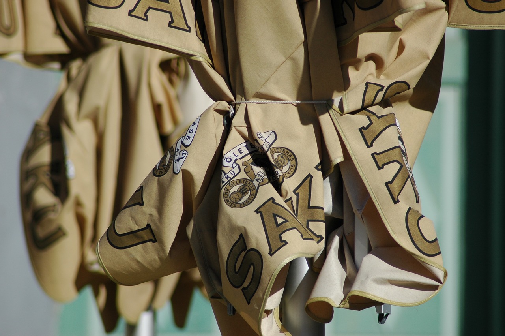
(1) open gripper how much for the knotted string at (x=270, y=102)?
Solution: ~0.5 cm
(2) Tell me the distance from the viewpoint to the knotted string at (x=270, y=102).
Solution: ~176.2 cm
